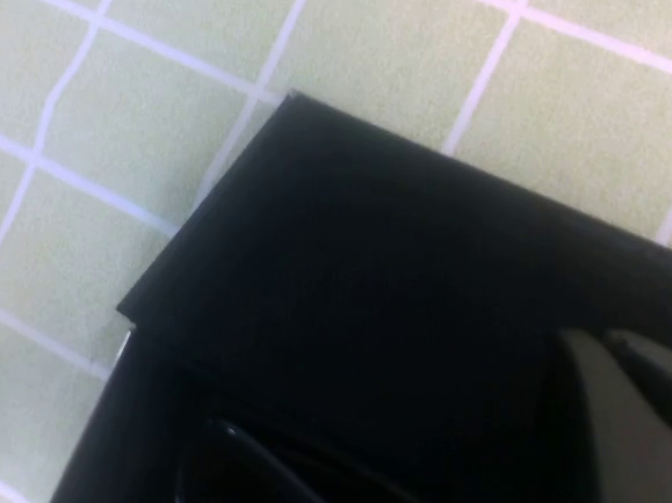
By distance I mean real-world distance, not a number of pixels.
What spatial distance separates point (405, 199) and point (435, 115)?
0.071ft

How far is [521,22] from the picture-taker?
0.503 feet

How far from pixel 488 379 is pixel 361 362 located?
2.3cm

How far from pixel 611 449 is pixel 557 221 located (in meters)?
0.08

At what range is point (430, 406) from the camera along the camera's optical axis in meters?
0.13

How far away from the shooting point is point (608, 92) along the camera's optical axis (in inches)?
5.82

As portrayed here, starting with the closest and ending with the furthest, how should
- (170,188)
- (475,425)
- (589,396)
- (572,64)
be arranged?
(589,396)
(475,425)
(572,64)
(170,188)

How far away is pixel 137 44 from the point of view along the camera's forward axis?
0.18 m

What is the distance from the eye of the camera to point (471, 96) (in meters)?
0.15

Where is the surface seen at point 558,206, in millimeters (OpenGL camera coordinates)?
(46, 9, -146)

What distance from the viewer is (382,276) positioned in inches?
5.47

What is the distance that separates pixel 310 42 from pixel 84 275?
0.08 meters

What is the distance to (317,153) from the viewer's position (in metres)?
0.16

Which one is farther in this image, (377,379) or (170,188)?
(170,188)

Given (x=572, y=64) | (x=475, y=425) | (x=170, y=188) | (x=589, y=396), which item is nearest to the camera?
(x=589, y=396)

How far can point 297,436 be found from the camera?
0.13 meters

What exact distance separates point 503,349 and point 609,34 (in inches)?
2.79

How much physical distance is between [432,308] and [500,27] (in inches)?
2.57

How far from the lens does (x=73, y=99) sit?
18.2cm

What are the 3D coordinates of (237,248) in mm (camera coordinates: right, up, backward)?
(-20, 1, -145)

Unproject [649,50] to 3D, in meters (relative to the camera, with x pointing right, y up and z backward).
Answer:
(0.064, 0.041, -0.146)

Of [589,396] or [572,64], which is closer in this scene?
[589,396]

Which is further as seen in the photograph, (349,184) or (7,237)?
(7,237)
